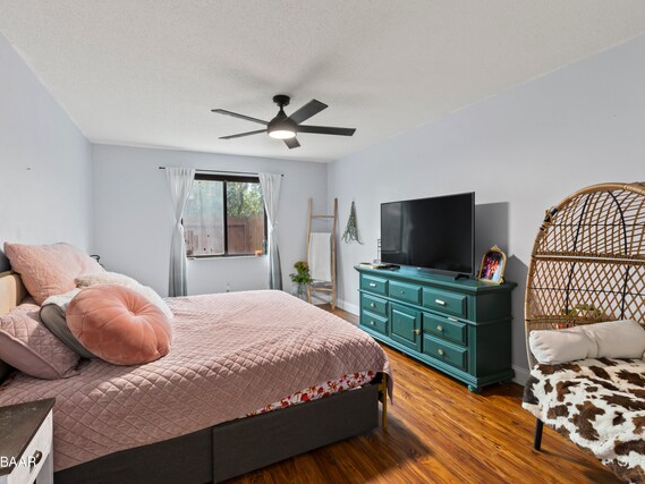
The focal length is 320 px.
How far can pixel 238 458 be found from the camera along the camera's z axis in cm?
168

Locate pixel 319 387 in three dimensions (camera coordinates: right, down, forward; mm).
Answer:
(-24, 860, 1924)

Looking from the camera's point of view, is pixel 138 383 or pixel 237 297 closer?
pixel 138 383

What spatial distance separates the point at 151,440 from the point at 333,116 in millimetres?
3003

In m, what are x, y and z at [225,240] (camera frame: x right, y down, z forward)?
(-1.53, -0.02, 4.99)

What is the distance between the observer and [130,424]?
4.57ft

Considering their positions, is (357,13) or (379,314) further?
(379,314)

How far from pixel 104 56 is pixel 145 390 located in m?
2.12

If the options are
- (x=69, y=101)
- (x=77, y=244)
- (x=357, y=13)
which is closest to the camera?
(x=357, y=13)

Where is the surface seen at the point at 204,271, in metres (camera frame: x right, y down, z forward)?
(-1.79, 0.44, 4.81)

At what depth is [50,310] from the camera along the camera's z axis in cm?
150

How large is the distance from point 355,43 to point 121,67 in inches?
64.5

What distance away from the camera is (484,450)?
1.99 m

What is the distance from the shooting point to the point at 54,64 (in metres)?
2.16

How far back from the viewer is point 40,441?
1.11 meters

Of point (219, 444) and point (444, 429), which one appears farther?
point (444, 429)

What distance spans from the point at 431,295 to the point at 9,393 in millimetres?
2874

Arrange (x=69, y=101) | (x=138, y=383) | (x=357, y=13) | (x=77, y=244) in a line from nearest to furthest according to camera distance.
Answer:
(x=138, y=383) → (x=357, y=13) → (x=69, y=101) → (x=77, y=244)

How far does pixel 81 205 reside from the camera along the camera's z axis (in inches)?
137

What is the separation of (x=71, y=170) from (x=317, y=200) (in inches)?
136

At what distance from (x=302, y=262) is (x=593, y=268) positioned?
3.81 meters

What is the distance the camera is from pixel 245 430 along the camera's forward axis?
1679mm

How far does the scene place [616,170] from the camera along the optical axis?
2273 mm
